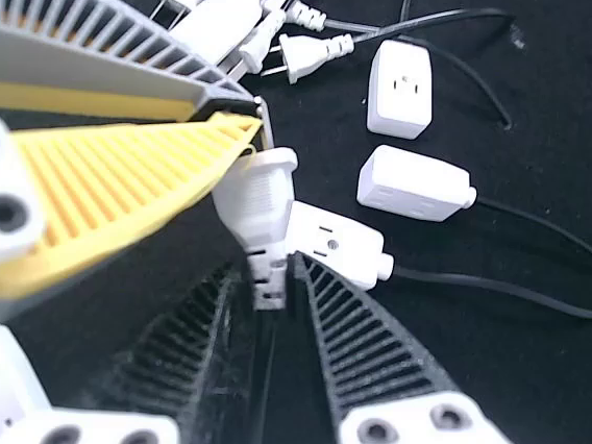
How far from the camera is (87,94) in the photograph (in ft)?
0.32

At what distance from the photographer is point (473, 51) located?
11.02 inches

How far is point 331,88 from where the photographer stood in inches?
10.04

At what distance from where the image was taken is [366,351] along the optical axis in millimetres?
91

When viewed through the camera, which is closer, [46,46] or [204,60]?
[46,46]

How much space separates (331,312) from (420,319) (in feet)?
0.45

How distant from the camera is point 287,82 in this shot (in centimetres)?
25.1

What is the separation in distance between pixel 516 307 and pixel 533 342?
1.8cm

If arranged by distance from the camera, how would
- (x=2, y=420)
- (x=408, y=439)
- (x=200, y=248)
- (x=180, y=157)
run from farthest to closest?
(x=200, y=248), (x=2, y=420), (x=180, y=157), (x=408, y=439)

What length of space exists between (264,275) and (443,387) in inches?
2.12

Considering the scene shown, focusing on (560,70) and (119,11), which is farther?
(560,70)

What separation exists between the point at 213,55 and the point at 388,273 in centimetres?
13.1

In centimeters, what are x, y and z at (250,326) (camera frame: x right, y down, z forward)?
(-1.1, 2.5, 11.4)

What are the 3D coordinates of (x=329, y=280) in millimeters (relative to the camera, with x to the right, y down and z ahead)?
(8, 14, 114)

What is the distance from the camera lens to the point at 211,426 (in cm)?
8.3

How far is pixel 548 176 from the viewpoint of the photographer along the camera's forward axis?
10.41 inches

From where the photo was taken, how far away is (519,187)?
25.9cm

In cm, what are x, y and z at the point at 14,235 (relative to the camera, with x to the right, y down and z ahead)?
(-3.6, 0.2, 6.2)

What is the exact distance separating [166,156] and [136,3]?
0.648ft

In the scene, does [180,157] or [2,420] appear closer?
[180,157]

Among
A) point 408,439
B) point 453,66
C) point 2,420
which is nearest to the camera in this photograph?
point 408,439

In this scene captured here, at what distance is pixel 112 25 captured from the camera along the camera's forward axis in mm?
92

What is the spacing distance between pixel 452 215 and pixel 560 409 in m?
0.10
